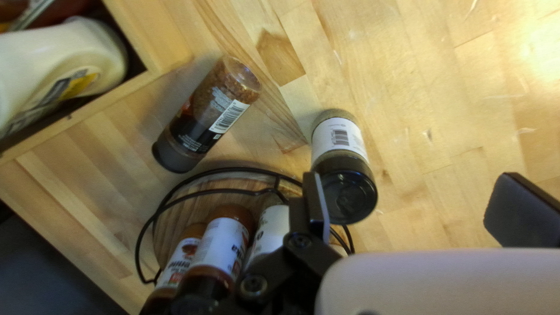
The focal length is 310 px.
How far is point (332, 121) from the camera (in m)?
0.252
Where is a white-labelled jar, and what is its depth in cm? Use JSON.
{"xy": [341, 139], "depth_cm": 22.1}
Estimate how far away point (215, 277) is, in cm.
23.7
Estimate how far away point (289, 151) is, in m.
0.304
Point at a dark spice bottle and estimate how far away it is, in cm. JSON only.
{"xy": [204, 116], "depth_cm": 24.9}
